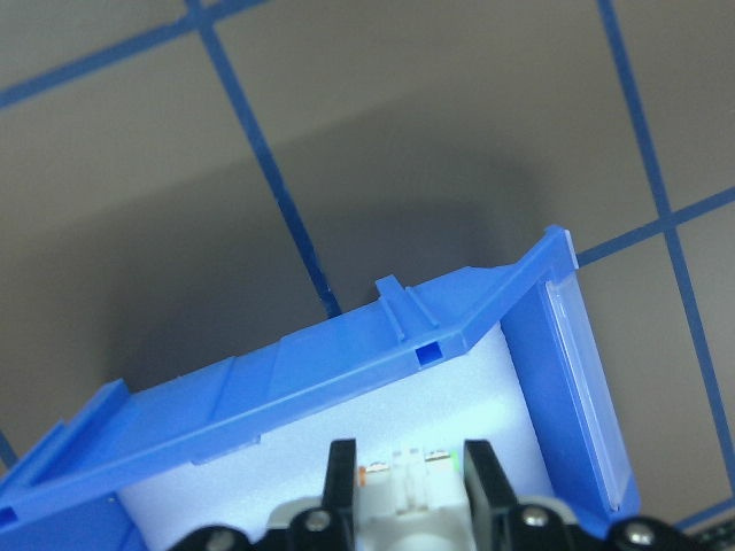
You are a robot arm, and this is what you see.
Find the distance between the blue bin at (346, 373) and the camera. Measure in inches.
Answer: Roughly 8.9 inches
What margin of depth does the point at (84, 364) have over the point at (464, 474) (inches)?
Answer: Roughly 7.8 inches
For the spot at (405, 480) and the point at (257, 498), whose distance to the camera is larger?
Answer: The point at (257, 498)
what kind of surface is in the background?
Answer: tiles with blue lines between them
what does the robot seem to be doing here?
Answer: placing or picking something at a bin
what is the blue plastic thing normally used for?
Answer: it's normally used for storing and sorting small items.
